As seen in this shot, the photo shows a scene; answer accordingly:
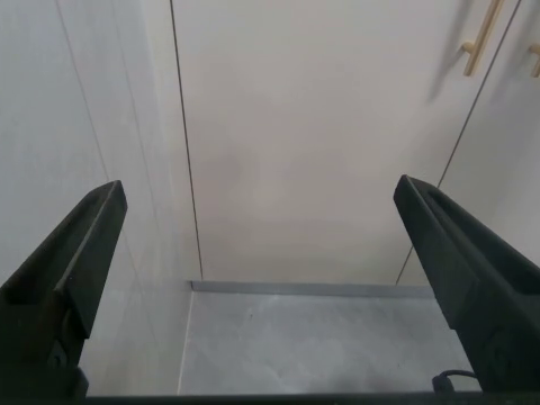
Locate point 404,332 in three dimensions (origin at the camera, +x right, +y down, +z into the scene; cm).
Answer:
(29.2, 28.5, 82.4)

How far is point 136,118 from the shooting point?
0.460m

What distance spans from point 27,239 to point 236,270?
0.602m

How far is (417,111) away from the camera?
592 millimetres

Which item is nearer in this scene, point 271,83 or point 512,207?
point 271,83

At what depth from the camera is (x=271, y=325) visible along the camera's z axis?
2.665 feet

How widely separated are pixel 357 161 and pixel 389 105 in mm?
107

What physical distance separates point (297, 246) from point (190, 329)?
0.964ft

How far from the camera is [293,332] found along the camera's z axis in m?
0.803

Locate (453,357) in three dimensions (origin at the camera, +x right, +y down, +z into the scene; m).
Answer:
(0.379, 0.321, 0.786)

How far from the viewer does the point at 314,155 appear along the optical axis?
631 mm

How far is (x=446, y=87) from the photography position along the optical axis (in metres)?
0.570

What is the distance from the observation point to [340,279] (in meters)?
0.852

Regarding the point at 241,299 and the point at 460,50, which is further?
the point at 241,299

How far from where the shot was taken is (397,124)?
0.604 m

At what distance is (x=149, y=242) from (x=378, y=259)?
0.505 metres
